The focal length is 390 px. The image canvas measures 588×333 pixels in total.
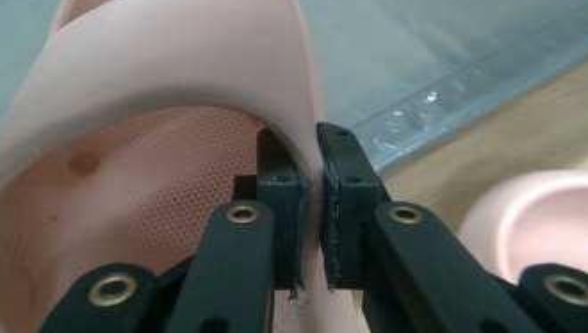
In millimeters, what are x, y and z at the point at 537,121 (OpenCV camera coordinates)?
(124, -23, 201)

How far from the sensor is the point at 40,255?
4.37 inches

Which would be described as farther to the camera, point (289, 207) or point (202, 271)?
point (289, 207)

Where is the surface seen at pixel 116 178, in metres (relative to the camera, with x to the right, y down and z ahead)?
(-0.063, 0.004, 0.134)

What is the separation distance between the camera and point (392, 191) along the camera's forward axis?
184 millimetres

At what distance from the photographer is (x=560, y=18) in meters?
0.231

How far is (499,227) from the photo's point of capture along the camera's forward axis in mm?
137

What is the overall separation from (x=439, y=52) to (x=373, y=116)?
6.0 centimetres

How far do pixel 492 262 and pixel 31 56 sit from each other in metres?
0.258

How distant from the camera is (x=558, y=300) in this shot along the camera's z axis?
6.0 cm

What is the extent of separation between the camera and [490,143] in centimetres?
19.6

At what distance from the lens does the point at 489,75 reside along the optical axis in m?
0.212

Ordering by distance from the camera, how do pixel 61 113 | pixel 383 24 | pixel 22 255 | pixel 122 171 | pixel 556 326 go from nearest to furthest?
pixel 556 326, pixel 61 113, pixel 22 255, pixel 122 171, pixel 383 24

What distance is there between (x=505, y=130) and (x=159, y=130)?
0.167 metres

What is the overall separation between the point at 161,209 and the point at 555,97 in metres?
0.205

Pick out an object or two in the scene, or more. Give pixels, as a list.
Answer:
- pink slipper [168, 63]

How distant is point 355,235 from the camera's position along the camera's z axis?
8.3cm

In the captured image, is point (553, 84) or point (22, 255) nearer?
point (22, 255)
